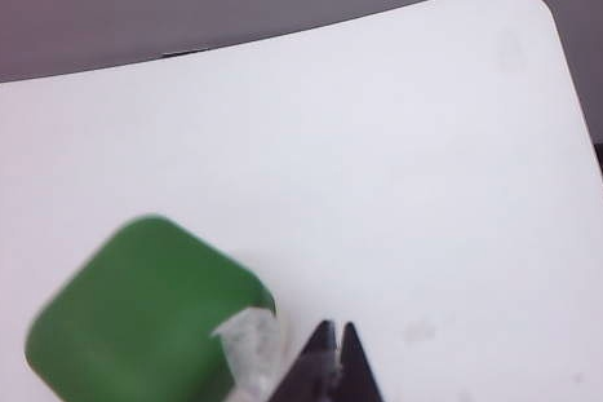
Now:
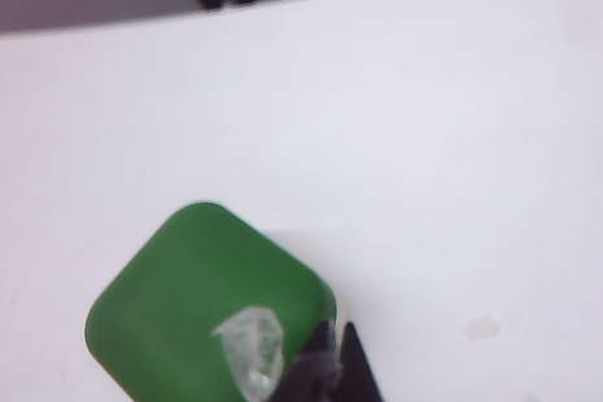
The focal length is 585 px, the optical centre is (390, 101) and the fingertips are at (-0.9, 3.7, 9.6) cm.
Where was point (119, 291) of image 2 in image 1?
[63, 302]
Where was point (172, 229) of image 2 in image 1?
[118, 241]
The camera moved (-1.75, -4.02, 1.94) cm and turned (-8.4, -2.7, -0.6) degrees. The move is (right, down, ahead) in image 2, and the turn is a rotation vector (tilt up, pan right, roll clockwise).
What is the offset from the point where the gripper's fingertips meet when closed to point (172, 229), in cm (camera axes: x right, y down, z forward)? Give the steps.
Same point in image 1: (118, 241)
Lens distortion: small
With the camera's turn undone = (118, 241) rotated by (8.4, 2.7, 0.6) degrees = (156, 148)
Shift in y = 148 - 229 = -81 px
Pixels from centre = 148 - 101 = 47 px
Depth = (focal length * move down - pixels from centre * move ahead) / shift = (585 * (-4.02) - 47 * 1.94) / (-81) = (-2351.7 - 91.18) / (-81) = -2442.88 / (-81) = 30.2 cm
Right of the camera = (x - centre x) * depth / focal length = (172 - 390) * 30.2 / 585 = -11.3 cm
Down from the camera = (y - centre y) * depth / focal length = (229 - 101) * 30.2 / 585 = 6.6 cm
From the fingertips = (right, down, depth) - fingertips = (-11.3, 6.6, 30.2) - (-0.9, 3.7, 9.6) = (-10.4, 2.9, 20.6) cm
Would closing now pinch that exact spot? no
